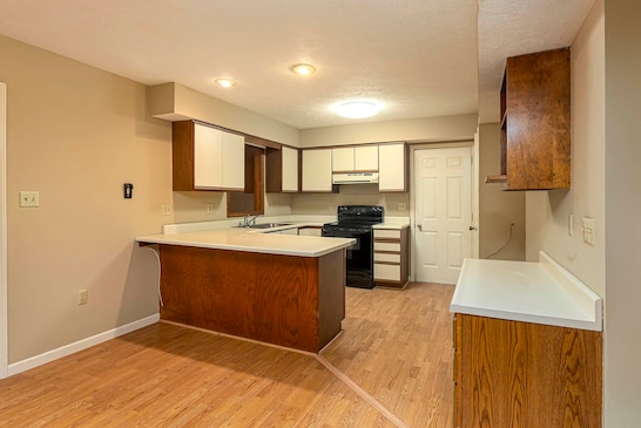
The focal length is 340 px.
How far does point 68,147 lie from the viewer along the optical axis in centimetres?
277

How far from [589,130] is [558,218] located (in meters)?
0.69

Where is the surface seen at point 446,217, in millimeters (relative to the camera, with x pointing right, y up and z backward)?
(1778, -47, -4768)

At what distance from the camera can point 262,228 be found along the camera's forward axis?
471 centimetres

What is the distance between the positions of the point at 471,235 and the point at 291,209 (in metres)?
2.83

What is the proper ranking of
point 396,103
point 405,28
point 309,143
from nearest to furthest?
point 405,28, point 396,103, point 309,143

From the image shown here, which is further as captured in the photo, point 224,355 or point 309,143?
point 309,143

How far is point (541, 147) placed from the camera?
5.75 ft

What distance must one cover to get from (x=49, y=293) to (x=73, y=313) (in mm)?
256

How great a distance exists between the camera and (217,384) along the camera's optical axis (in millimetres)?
2325

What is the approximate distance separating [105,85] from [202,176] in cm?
113

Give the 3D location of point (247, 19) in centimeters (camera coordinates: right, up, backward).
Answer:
(-44, 118, -209)

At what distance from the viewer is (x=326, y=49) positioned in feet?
8.18

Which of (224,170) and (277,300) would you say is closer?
(277,300)

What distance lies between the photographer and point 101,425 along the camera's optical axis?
1.92 metres

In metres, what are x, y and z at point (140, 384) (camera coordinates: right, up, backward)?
(-1.19, -1.13, -2.34)

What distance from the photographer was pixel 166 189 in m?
3.58

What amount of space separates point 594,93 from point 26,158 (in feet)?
11.3

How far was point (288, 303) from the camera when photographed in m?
2.82

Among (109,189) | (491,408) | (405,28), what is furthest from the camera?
(109,189)

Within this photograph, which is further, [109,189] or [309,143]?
[309,143]

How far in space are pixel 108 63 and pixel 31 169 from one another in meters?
1.01

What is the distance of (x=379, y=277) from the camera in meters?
4.65
